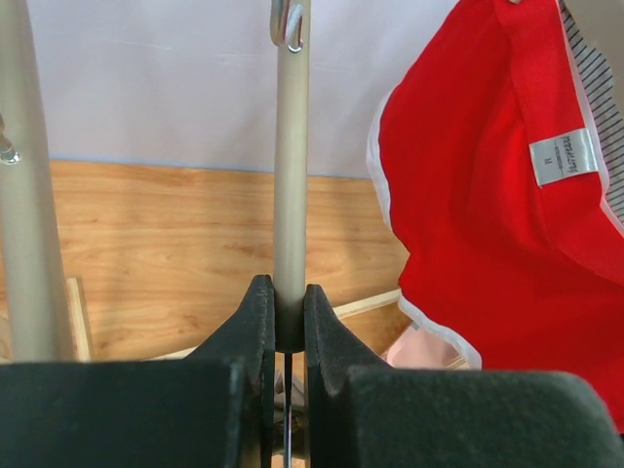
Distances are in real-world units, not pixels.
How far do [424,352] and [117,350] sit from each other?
0.431 meters

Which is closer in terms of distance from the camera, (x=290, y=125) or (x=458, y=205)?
(x=290, y=125)

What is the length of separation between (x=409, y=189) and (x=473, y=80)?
112 millimetres

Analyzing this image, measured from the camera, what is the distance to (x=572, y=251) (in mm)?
254

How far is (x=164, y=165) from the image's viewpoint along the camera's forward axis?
640mm

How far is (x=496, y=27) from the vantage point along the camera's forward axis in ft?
1.025

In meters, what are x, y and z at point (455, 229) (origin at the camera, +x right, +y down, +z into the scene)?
(0.121, -0.004, 0.360)

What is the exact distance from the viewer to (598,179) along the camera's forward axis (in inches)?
9.45

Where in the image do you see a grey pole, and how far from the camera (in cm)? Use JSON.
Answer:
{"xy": [21, 185], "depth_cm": 10.7}

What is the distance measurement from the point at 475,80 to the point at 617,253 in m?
0.169

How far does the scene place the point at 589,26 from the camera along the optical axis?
0.827ft

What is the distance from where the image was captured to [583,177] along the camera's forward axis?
247mm

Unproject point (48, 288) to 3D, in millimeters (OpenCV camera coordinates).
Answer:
(-69, 14, 107)

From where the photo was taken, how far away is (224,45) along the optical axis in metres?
0.449

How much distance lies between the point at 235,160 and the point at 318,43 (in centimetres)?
24.7

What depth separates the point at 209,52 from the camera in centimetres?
45.3

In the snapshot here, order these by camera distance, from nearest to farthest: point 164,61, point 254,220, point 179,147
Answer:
point 164,61 → point 179,147 → point 254,220

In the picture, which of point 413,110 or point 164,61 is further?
point 164,61
